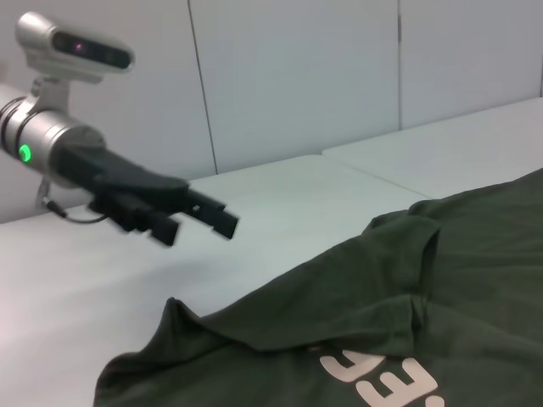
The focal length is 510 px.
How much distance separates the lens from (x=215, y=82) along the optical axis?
863 mm

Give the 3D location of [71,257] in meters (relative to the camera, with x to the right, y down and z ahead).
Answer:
(-0.257, 0.065, 0.648)

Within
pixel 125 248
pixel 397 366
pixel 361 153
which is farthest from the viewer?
pixel 361 153

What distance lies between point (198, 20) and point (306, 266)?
50.8cm

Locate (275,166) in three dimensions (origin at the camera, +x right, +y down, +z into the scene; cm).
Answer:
(-0.3, -6.9, 92.0)

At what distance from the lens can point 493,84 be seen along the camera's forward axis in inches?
43.71

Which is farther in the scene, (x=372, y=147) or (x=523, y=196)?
(x=372, y=147)

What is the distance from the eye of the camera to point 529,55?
1.125 metres

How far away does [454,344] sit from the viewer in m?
0.405

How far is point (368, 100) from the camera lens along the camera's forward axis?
0.997 meters

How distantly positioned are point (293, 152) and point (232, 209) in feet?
0.867

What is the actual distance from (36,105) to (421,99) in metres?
0.778

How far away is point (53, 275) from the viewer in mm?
606

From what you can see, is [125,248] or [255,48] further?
[255,48]

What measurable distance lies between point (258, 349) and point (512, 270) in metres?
0.261

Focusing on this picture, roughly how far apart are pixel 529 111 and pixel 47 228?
94.2 cm

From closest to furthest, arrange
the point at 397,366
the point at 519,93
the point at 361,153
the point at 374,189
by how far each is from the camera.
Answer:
1. the point at 397,366
2. the point at 374,189
3. the point at 361,153
4. the point at 519,93

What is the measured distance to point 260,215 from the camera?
0.712 metres

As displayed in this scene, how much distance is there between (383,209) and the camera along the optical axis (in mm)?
687

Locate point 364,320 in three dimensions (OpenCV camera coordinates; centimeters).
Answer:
(7.2, 9.6, 42.7)

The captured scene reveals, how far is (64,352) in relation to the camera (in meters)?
0.462

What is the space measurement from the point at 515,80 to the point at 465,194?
58.3 cm

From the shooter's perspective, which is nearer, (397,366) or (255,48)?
(397,366)
